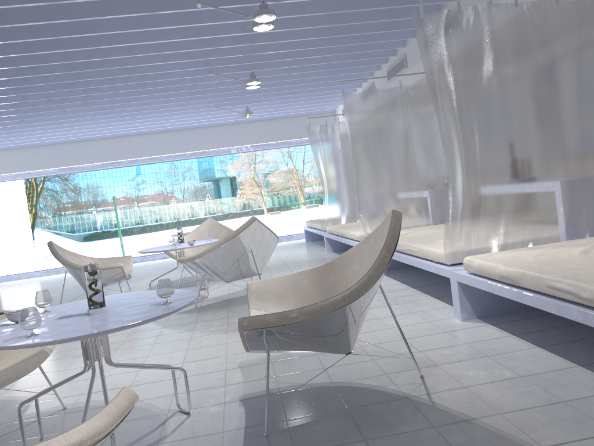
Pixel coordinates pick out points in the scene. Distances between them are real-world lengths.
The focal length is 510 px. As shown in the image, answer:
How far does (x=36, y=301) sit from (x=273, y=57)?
14.7ft

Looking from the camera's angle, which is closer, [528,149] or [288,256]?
[528,149]

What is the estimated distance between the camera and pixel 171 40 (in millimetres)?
4763

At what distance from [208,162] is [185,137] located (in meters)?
1.83

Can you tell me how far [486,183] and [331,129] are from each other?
450 centimetres

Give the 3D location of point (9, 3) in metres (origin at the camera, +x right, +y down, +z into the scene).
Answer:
(-2.01, -1.53, 3.59)

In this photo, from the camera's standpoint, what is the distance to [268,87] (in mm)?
7324

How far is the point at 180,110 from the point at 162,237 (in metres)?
4.27

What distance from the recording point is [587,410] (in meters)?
1.79

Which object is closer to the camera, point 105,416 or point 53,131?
point 105,416

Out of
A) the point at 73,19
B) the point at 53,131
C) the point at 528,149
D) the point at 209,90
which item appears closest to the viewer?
the point at 528,149

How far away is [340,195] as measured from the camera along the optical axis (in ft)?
24.7

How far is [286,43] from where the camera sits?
18.3ft

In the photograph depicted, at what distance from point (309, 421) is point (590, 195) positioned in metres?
2.41

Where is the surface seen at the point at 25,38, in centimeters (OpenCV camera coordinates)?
(-225, -153, 427)

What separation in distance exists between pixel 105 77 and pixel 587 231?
194 inches

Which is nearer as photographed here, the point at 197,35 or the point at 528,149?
the point at 528,149

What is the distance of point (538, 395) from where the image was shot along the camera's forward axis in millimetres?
1957

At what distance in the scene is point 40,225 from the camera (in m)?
11.4

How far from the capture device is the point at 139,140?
388 inches

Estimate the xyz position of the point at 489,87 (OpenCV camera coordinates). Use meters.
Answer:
(1.16, -0.82, 3.10)

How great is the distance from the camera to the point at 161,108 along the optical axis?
308 inches

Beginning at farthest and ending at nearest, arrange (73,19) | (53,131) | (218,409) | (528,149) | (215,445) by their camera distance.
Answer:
(53,131) → (73,19) → (528,149) → (218,409) → (215,445)
